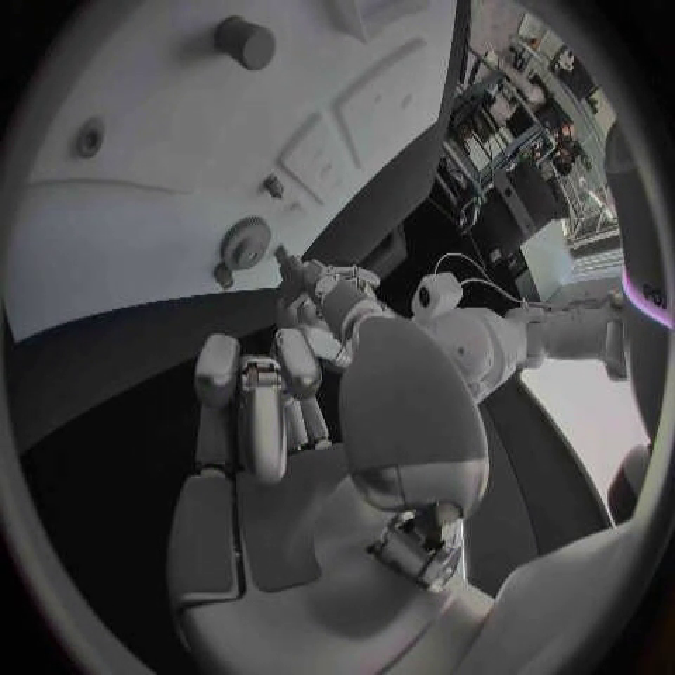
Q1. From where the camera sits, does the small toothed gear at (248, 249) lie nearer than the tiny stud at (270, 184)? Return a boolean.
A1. false

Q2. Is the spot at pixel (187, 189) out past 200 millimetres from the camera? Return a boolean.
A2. false

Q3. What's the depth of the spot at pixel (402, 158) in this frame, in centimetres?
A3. Its depth is about 26.6 centimetres.

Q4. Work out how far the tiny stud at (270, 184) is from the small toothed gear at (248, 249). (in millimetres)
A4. Looks like 60 millimetres.

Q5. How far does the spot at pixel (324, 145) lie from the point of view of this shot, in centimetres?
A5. It's roughly 14.6 centimetres from the lens.

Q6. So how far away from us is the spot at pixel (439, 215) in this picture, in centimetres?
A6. The camera is 240.1 centimetres from the spot at pixel (439, 215).

